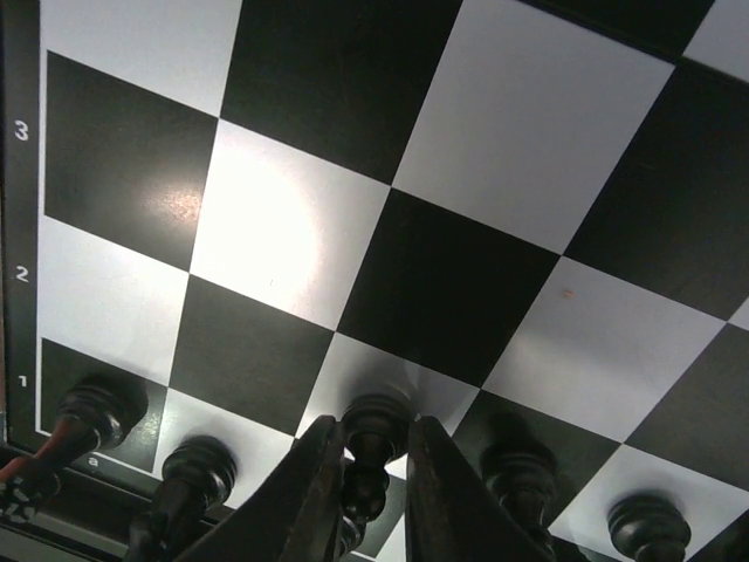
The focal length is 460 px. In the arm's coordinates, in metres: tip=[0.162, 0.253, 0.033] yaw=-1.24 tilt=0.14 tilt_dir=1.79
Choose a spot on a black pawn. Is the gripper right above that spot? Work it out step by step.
Black pawn: pixel (648, 529)
Where the gripper would land: (380, 442)
Error right in the picture ≈ 0.057 m
Error up in the picture ≈ -0.016 m
Picture right, in the arm's axes = (cos(yaw), sin(yaw)) = (cos(-1.24), sin(-1.24)) = (0.325, -0.946)
Picture up, in the arm's axes = (-sin(yaw), cos(yaw)) = (0.946, 0.325)
Move = error right × picture right + error up × picture up = 0.057 × (0.325, -0.946) + (-0.016) × (0.946, 0.325) = (0.003, -0.059) m
Target = tip + move = (0.162, 0.253) + (0.003, -0.059) = (0.165, 0.194) m
Length of the move = √(0.003² + (-0.059)²) = 0.059 m
Lined up (within 0.02 m)? 0.059 ≥ 0.02, so no
